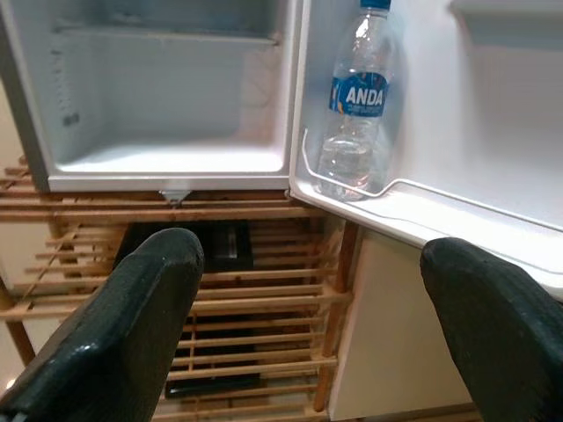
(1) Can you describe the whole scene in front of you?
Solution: A small white fridge stands open on a rack made of wooden or bamboo slats, with a clear plastic bottle in its door. The visible part of the main compartment looks empty, and there are dark objects on the rack below. Two dark gripper fingers reach in from the left and right edges.
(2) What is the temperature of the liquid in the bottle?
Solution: Can't tell from a photo
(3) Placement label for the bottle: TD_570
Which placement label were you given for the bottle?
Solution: The placement label for the bottle is TD_570.
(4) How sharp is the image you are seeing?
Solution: Somewhat soft and grainy
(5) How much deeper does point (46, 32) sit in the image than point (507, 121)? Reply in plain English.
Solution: Depth difference is 15.1 cm.
